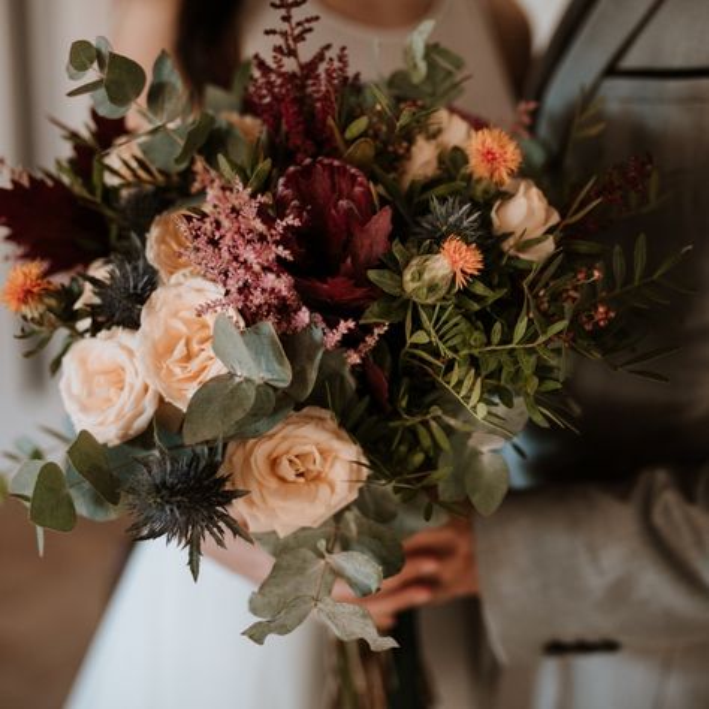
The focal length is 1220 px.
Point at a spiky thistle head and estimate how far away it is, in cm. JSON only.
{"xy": [183, 501], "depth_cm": 63.4}
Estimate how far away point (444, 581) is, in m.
0.923
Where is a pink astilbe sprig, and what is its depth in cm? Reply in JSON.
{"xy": [244, 253], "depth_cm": 62.1}
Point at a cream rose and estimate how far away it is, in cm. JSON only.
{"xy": [295, 473], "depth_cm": 67.1}
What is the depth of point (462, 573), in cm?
93.3
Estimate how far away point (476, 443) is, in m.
0.735
